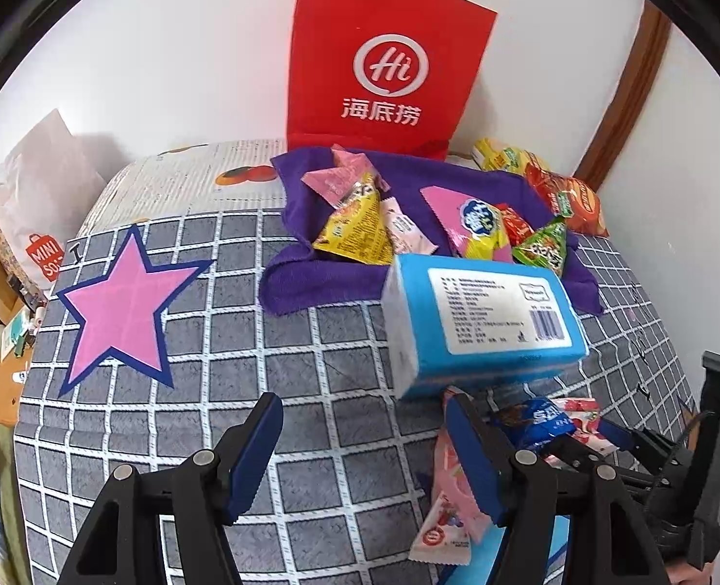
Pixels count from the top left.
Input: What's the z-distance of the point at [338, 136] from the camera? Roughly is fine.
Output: Depth: 34 centimeters.
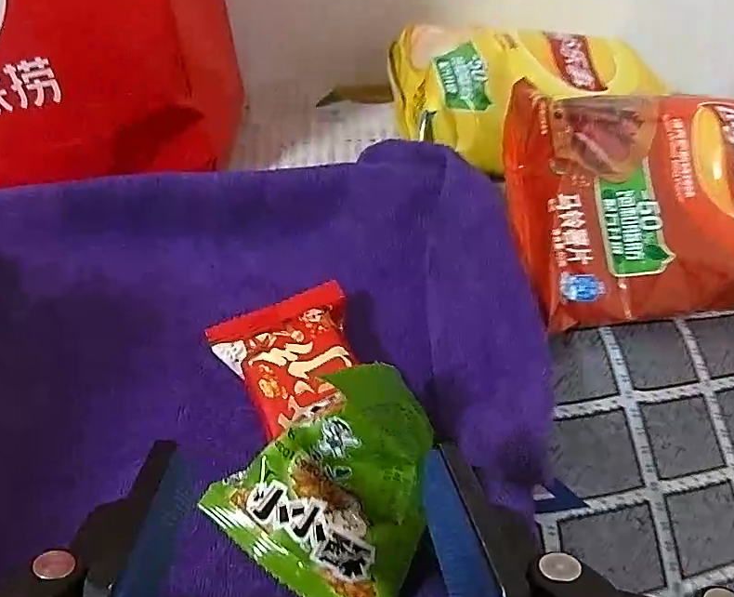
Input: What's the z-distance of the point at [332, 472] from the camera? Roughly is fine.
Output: Depth: 15 centimeters.
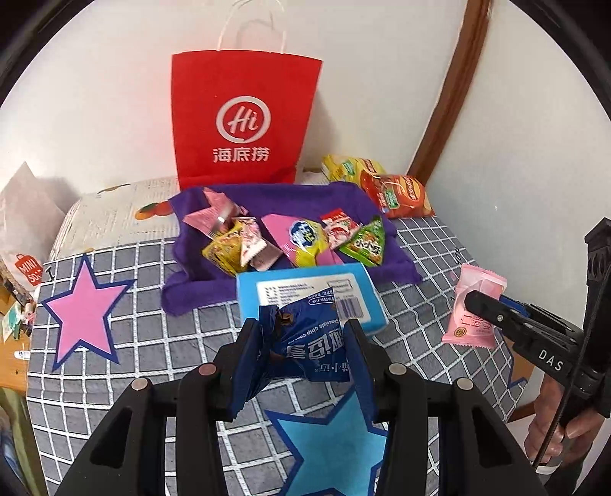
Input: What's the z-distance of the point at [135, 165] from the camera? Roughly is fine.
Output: Depth: 38 centimeters.
